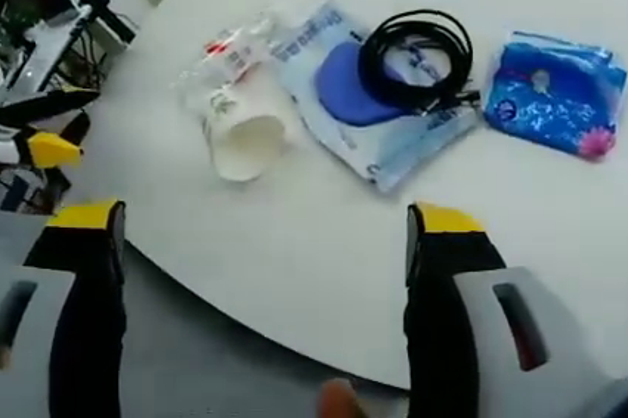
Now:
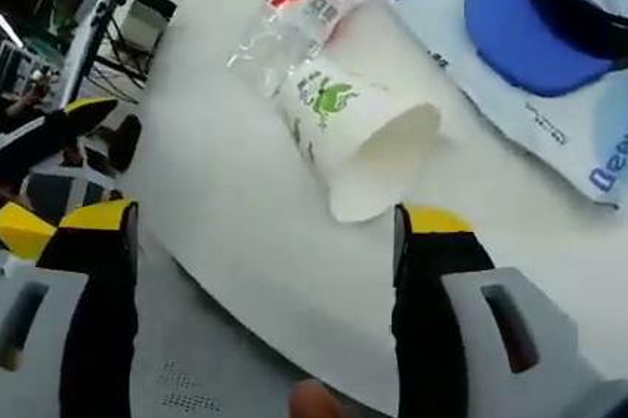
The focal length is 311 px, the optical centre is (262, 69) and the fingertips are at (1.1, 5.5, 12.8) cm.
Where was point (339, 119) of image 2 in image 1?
[224, 117]
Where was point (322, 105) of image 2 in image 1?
[218, 109]
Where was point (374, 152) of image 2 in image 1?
[242, 138]
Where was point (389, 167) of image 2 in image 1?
[253, 150]
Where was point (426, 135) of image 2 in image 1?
[275, 136]
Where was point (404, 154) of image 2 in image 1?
[263, 145]
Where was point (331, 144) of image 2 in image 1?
[217, 129]
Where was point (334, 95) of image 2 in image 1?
[226, 105]
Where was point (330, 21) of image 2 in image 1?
[240, 69]
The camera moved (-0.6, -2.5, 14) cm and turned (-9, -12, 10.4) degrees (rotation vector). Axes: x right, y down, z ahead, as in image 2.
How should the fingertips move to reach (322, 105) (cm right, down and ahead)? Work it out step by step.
In image 1: (218, 109)
Lens distortion: small
With the camera's turn undone = (218, 109) rotated by (9, 12, -10.4) degrees = (287, 61)
Disparity in y = 61 - 105 = -44 px
Pixels from centre = 61 - 69 = -8 px
Depth = (focal length × move down - pixels from centre × move ahead) / disparity = (311 × (-2.5) - (-8) × 14) / (-44) = (-777.5 - (-112)) / (-44) = -665.5 / (-44) = 15.1 cm
Right of the camera = (x - centre x) × depth / focal length = (322 - 262) × 15.1 / 311 = 2.9 cm
Down from the camera = (y - centre y) × depth / focal length = (105 - 69) × 15.1 / 311 = 1.7 cm
Offset = (right, down, depth) - fingertips = (2.9, 1.7, 15.1) - (1.1, 5.5, 12.8) = (1.8, -3.8, 2.3) cm
Between the fingers? no
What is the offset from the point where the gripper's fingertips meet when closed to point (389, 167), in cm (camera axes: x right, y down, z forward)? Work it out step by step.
In image 1: (253, 150)
Lens distortion: too large to triangulate
Depth ≈ 15.0 cm
Right of the camera ≈ 6.8 cm
Down from the camera ≈ 5.2 cm
Offset = (right, down, depth) - fingertips = (6.8, 5.2, 15.0) - (1.1, 5.5, 12.8) = (5.7, -0.3, 2.2) cm
Between the fingers? no
